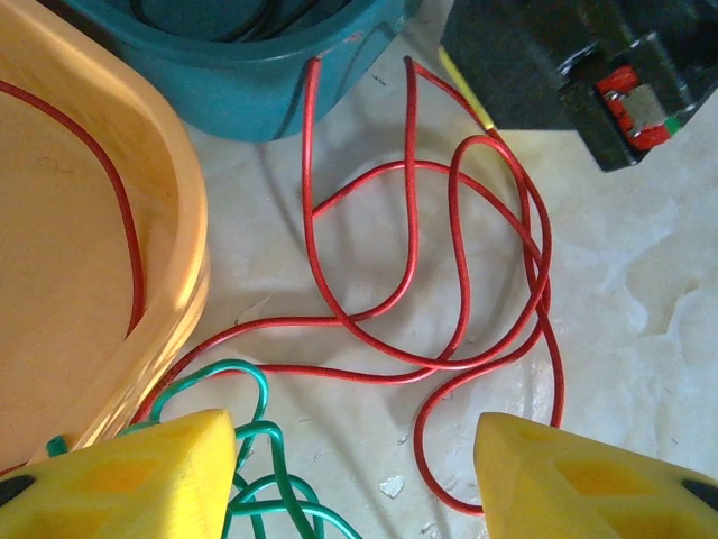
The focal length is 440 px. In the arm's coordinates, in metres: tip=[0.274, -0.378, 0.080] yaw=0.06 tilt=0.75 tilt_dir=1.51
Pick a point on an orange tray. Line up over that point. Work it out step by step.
Orange tray: at (185, 213)
Where the gripper would land: (334, 423)
Offset right in the picture ≈ -0.039 m
Offset up in the picture ≈ 0.046 m
Picture right, in the arm's axes = (cos(yaw), sin(yaw)) = (cos(0.06), sin(0.06)) = (0.998, 0.060)
Picture up, in the arm's axes = (-sin(yaw), cos(yaw)) = (-0.060, 0.998)
Move = offset right * picture right + offset up * picture up = -0.039 * (0.998, 0.060) + 0.046 * (-0.060, 0.998) = (-0.042, 0.044) m
Target = tip + move = (0.274, -0.378) + (-0.042, 0.044) = (0.232, -0.334) m
Length of the move = sqrt((-0.042)^2 + 0.044^2) = 0.061 m
Lined up before the move (within 0.02 m)? 0.061 >= 0.02, so no
